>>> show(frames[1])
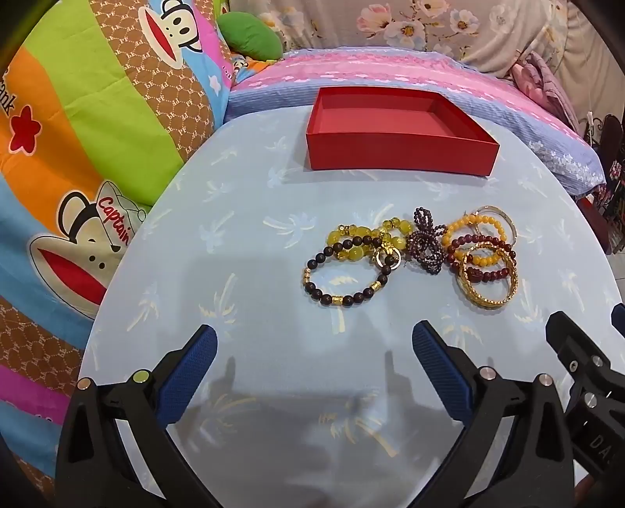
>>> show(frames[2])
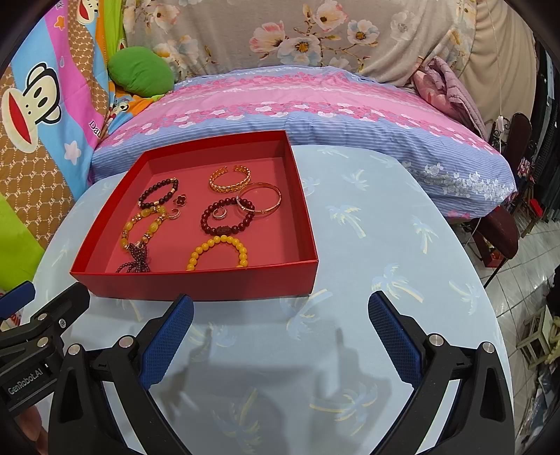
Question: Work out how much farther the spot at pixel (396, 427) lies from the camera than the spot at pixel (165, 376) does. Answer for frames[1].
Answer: Approximately 4.7 centimetres.

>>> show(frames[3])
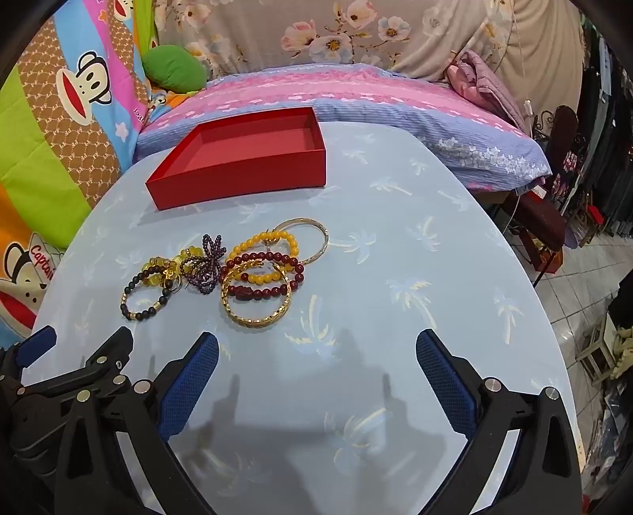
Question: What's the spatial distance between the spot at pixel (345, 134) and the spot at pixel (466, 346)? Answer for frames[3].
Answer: Approximately 40.9 centimetres.

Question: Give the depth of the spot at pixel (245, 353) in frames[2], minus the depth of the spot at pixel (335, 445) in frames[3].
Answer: 2.2 centimetres.

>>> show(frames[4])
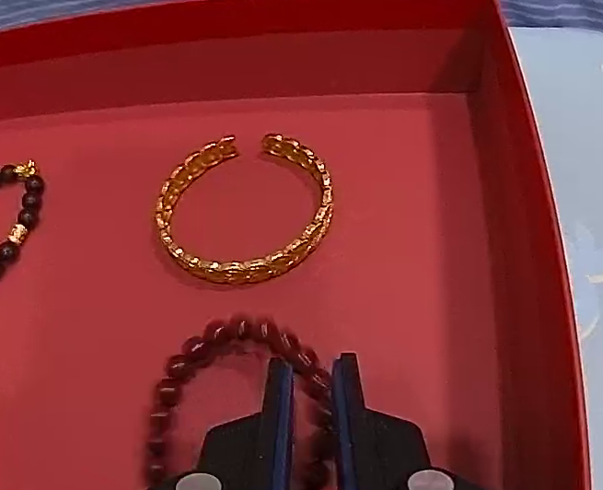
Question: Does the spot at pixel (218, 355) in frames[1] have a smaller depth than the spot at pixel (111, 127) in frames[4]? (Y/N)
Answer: Y.

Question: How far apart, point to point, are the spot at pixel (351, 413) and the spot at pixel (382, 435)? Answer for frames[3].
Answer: Approximately 2.7 centimetres.

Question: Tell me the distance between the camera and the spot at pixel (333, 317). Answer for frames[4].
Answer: Approximately 16.5 centimetres.

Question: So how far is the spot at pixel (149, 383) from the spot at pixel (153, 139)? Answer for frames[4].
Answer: Approximately 9.8 centimetres.

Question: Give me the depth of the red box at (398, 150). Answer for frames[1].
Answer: Approximately 24.0 centimetres.

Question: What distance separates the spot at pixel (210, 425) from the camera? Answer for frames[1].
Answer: Approximately 12.2 centimetres.

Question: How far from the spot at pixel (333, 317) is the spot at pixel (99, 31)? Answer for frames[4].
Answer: Approximately 13.6 centimetres.

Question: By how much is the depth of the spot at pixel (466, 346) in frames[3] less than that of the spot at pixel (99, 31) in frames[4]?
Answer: 3.4 centimetres.

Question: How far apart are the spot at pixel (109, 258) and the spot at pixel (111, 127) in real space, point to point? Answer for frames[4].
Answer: Approximately 6.3 centimetres.

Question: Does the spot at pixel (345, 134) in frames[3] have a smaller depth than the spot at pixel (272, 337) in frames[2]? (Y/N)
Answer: N.

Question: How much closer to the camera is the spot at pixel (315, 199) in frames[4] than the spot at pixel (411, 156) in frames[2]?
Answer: 19.4 centimetres.

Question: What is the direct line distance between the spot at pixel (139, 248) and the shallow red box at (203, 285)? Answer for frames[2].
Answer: Approximately 11.6 centimetres.

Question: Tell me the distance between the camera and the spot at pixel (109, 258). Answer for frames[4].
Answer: Approximately 18.7 centimetres.

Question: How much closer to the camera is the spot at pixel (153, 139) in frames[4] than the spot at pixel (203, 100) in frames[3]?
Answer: 41.1 centimetres.

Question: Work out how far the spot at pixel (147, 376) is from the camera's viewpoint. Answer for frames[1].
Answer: Approximately 6.2 centimetres.

